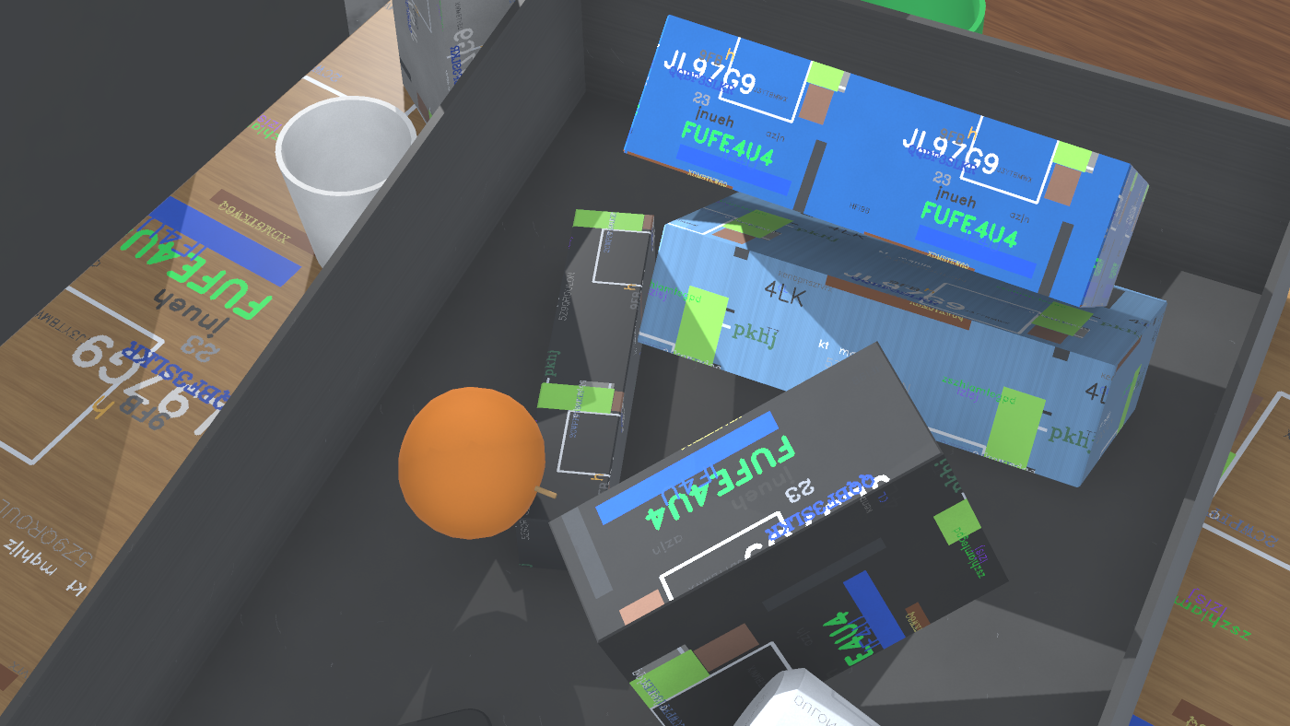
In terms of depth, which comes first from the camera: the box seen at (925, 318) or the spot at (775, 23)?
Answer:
The box seen at (925, 318).
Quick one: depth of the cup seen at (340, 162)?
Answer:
Approximately 125 cm.
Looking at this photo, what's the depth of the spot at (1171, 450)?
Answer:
Approximately 116 cm.
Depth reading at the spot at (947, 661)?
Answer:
Approximately 108 cm.
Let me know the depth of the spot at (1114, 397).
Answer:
Approximately 106 cm.
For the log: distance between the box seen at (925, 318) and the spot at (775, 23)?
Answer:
Approximately 25 cm.
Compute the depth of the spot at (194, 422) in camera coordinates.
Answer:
Approximately 119 cm.
